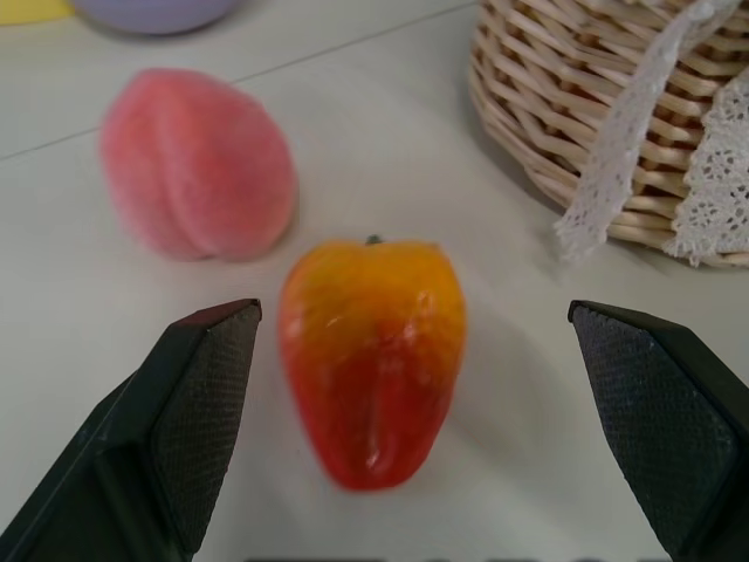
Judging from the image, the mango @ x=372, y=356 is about 0.07 m long.
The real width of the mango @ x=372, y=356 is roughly 0.05 m.
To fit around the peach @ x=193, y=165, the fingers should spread 0.06 m.
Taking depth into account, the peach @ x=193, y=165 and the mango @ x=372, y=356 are 0.09 m apart.
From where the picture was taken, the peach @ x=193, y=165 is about 0.15 m away.
